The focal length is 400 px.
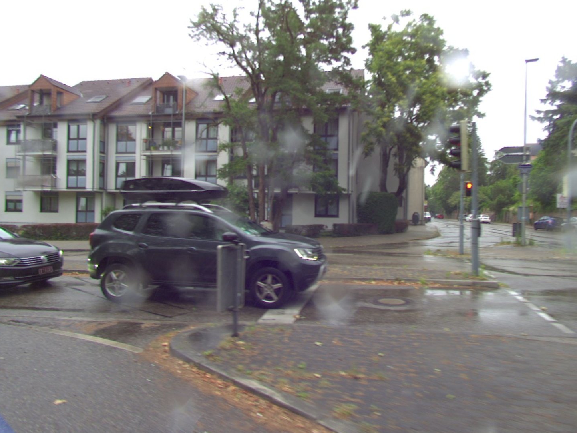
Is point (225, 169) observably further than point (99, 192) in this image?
No

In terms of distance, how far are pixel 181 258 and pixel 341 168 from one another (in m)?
21.2

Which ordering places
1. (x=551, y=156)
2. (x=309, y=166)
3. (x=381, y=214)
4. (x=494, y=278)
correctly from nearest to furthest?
1. (x=494, y=278)
2. (x=309, y=166)
3. (x=381, y=214)
4. (x=551, y=156)

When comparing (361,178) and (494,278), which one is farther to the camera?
(361,178)

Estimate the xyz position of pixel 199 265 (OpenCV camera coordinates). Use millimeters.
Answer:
(-1442, 775, 6540)

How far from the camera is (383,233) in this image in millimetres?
26811

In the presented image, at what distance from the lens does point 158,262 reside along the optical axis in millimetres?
6804

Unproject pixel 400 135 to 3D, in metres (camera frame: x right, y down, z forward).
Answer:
(7.13, -5.01, 25.10)

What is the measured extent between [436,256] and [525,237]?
785 cm

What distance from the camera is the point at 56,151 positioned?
30891 mm

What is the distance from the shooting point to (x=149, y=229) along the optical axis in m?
7.02

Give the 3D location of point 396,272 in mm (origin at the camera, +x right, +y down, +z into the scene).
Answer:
(2609, 1302, 9567)

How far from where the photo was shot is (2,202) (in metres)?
33.4

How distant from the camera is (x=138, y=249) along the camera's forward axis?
6724 mm

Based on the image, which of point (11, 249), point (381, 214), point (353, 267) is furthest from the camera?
point (381, 214)

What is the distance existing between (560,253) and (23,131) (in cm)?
3638

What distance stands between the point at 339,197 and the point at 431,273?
14892 mm

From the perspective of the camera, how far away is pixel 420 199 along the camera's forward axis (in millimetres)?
48781

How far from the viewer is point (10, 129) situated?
3327 cm

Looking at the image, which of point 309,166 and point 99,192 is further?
point 99,192

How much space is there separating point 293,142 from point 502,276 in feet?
54.7

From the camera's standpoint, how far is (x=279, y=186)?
24.7 metres

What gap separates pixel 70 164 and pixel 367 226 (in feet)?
75.7
